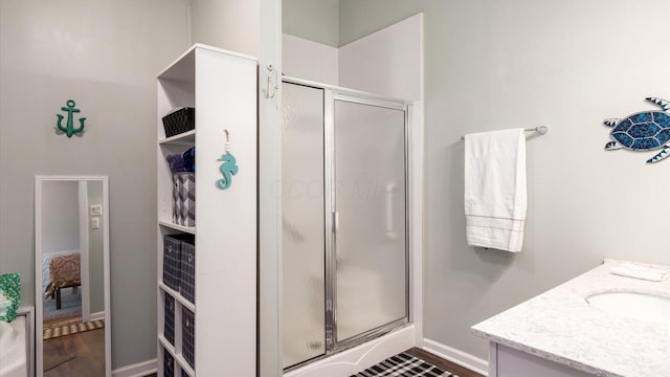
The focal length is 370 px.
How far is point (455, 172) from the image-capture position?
2469 mm

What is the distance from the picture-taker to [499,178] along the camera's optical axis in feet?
7.00

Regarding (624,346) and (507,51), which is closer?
(624,346)

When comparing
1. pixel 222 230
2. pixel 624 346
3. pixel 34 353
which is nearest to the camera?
pixel 624 346

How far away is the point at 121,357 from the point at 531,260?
255cm

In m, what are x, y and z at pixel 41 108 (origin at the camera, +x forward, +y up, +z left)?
(2.03, 0.44, 1.63)

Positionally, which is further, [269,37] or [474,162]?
[474,162]

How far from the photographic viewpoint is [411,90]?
2.71m

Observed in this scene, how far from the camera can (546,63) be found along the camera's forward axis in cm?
203

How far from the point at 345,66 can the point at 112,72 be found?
1.81m

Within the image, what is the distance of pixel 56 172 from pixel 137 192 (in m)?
0.43

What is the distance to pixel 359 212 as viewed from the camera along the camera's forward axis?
2.43 metres

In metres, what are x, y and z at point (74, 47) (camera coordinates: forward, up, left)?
(2.12, 0.82, 1.51)

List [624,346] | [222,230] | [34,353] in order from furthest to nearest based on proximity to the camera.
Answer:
[34,353] → [222,230] → [624,346]

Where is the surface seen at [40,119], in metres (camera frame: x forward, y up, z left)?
(2.03, 0.38, 1.63)

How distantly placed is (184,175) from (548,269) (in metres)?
2.01

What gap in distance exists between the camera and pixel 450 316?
251 cm

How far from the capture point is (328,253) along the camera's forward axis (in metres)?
2.23

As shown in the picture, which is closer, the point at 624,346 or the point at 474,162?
the point at 624,346

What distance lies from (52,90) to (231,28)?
1.08m

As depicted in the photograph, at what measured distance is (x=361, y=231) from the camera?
2439mm

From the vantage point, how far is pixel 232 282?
5.42 feet

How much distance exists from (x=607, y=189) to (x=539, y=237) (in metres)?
0.42
